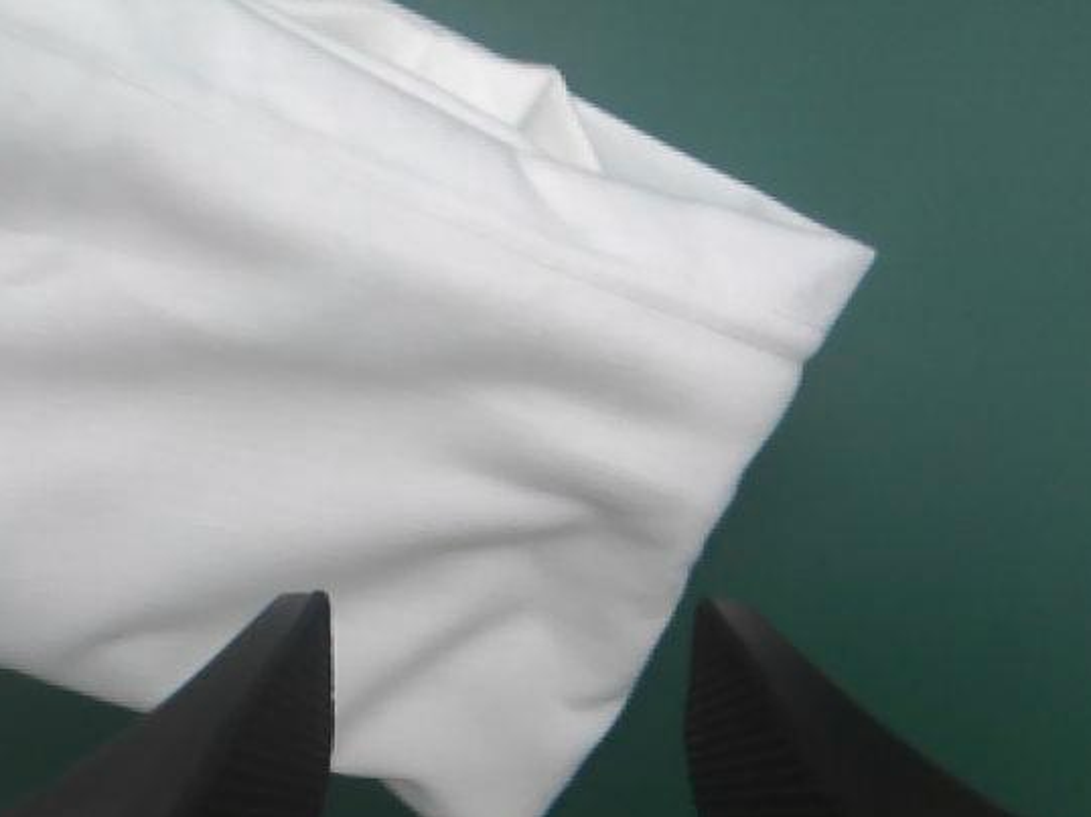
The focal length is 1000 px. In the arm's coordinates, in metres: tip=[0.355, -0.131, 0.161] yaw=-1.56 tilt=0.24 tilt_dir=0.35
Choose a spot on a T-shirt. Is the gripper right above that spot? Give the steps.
T-shirt: pixel (258, 309)
Spot straight below the gripper: (538, 504)
Offset right in the image ≈ -0.060 m
Offset up in the image ≈ 0.039 m
Image right, in the arm's axes = (cos(yaw), sin(yaw)) = (cos(-1.56), sin(-1.56)) = (0.011, -1.000)
Image up, in the arm's axes = (-sin(yaw), cos(yaw)) = (1.000, 0.011)
Move = offset right · image right + offset up · image up = -0.060 · (0.011, -1.000) + 0.039 · (1.000, 0.011) = (0.038, 0.060) m
Goal = tip + move = (0.355, -0.131) + (0.038, 0.060) = (0.393, -0.071) m
Distance to move = √(0.038² + 0.060²) = 0.071 m
Lined up (within 0.02 m)? 0.071 ≥ 0.02, so no
